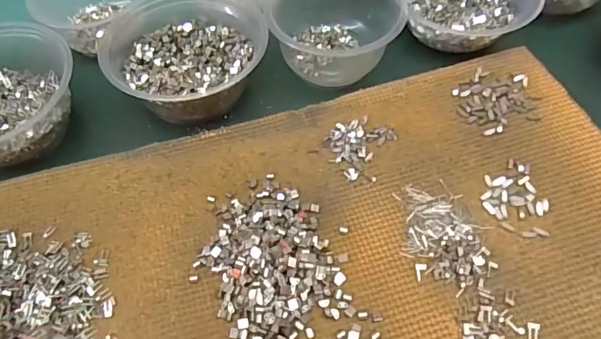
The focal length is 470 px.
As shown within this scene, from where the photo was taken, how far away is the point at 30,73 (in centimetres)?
39.8

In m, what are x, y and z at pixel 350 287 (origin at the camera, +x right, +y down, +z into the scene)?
(0.031, 0.077, 0.313)

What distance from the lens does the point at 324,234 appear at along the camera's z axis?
0.33 meters

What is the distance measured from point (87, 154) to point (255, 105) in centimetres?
15.9

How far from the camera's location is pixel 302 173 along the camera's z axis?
0.36 m

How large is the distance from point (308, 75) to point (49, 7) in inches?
9.97

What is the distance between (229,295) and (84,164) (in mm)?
165

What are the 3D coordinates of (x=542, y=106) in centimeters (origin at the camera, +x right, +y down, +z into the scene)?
(19.1, -5.1, 39.6)

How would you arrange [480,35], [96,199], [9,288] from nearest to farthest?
[9,288] → [96,199] → [480,35]

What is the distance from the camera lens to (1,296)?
11.56 inches

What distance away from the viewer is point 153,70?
38.1 centimetres

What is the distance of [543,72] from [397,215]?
0.19 meters

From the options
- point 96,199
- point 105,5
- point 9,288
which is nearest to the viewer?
point 9,288

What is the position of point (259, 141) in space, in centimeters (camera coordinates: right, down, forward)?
(-3.5, -2.3, 38.0)

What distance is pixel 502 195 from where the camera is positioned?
1.151 feet

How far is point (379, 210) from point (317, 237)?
0.167 ft

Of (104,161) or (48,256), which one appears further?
(104,161)

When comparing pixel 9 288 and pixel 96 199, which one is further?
pixel 96 199

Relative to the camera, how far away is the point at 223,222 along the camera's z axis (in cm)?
33.3

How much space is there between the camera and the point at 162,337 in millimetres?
291

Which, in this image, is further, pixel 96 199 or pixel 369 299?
pixel 96 199

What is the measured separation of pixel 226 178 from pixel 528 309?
0.720 ft

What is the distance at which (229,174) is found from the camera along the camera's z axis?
0.36 m
